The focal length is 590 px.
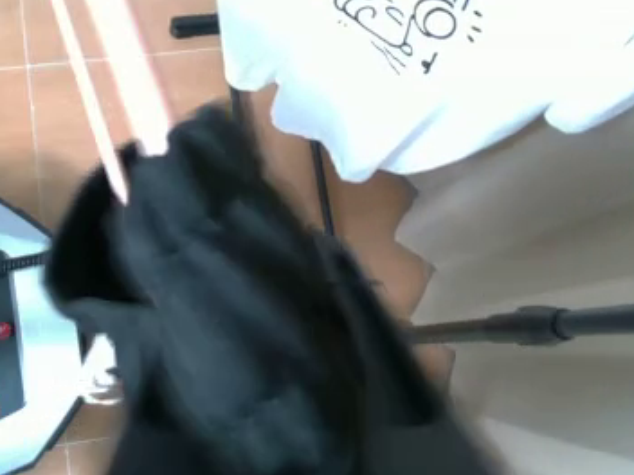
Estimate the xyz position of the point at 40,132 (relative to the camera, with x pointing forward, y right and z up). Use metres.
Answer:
(1.248, -0.627, 0.242)

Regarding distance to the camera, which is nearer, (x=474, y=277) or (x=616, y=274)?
(x=616, y=274)

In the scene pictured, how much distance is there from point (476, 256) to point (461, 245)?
0.049 metres

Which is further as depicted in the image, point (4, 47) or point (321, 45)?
point (4, 47)

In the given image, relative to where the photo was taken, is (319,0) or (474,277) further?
(474,277)

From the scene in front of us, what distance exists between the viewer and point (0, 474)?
0.868 meters

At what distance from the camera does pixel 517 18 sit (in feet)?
2.187

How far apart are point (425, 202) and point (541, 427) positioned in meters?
0.493

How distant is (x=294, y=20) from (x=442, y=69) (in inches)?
8.77

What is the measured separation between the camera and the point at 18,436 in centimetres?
87.8

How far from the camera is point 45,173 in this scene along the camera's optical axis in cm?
123.5

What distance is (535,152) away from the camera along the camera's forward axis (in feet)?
3.058

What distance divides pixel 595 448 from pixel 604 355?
6.25 inches

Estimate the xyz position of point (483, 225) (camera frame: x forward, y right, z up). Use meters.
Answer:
(1.089, 0.289, 0.018)

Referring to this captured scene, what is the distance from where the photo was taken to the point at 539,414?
3.376ft

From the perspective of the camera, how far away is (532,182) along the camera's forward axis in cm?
94.2

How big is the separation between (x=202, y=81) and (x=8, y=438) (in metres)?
0.858

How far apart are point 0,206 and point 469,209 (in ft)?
2.880

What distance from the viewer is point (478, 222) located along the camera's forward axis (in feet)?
3.631

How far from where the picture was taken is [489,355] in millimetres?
1159

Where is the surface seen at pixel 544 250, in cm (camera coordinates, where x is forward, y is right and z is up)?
(93.4, 33.6, -2.3)
